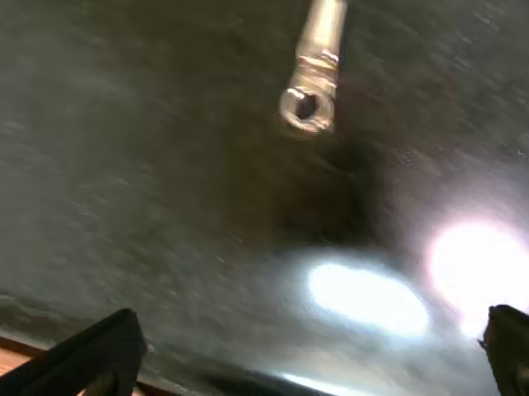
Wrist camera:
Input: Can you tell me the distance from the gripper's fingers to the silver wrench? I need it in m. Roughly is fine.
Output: 0.11 m
